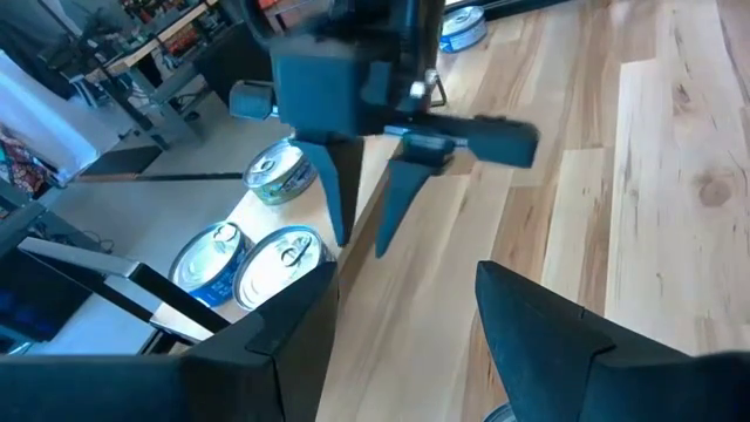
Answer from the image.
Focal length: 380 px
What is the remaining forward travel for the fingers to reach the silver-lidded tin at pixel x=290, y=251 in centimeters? 20.0 cm.
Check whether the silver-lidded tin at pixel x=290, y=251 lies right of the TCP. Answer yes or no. No.
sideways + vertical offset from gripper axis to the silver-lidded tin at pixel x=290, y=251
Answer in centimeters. 8.6 cm left, 8.6 cm down.
